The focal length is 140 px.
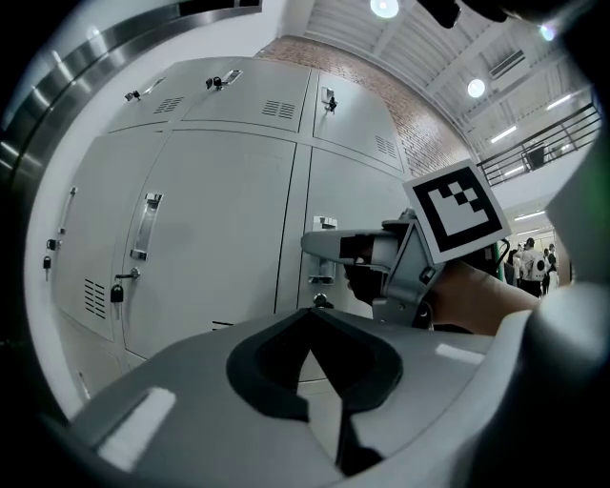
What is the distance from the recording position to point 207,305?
0.536ft

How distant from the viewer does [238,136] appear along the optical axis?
0.707ft

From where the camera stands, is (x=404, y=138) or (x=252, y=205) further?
(x=404, y=138)

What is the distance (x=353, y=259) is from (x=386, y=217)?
0.650ft

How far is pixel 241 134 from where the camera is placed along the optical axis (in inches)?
8.55

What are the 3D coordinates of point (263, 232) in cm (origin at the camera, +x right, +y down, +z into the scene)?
(-6.1, -1.5, 20.2)

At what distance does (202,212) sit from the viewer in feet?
0.596

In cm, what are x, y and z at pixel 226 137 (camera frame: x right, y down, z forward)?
(-14.5, -19.1, 20.9)

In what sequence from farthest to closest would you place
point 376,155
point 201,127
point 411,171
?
point 411,171, point 376,155, point 201,127

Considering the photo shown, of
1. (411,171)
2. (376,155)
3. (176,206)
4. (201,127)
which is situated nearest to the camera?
(176,206)

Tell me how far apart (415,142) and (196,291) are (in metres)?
2.060

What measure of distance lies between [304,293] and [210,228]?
165 mm

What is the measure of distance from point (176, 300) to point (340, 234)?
230mm

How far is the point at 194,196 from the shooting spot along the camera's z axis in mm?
181

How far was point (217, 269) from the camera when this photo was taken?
176 mm

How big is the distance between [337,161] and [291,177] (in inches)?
4.27

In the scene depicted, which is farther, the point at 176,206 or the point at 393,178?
the point at 393,178

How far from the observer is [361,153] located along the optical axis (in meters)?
0.287

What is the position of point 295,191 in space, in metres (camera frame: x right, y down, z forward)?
(-0.017, -0.084, 0.227)

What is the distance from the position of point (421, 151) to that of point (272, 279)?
6.476 ft

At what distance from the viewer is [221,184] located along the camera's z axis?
19.5 centimetres

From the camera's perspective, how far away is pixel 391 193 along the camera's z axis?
0.945 feet
